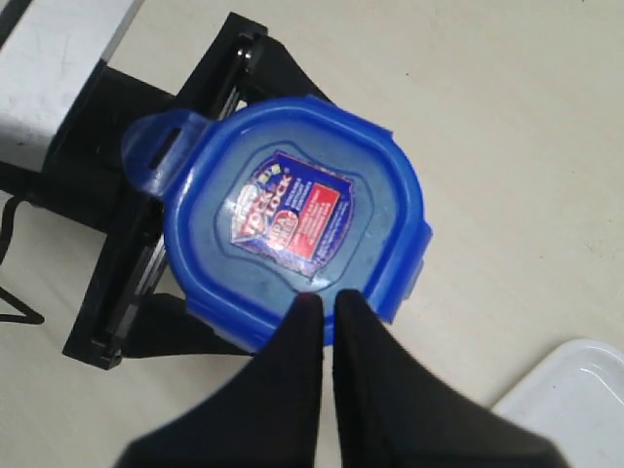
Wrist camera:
The Euclidean distance from the surface at (317, 316) to the surface at (317, 371) measures 19 millimeters.
The Euclidean distance from the surface at (477, 293) to the surface at (57, 217) measures 296 millimeters.
The Euclidean distance from the surface at (389, 282) to the surface at (298, 199) measures 34 millimeters.
The z-distance from the camera to the surface at (389, 282) is 131 millimeters.
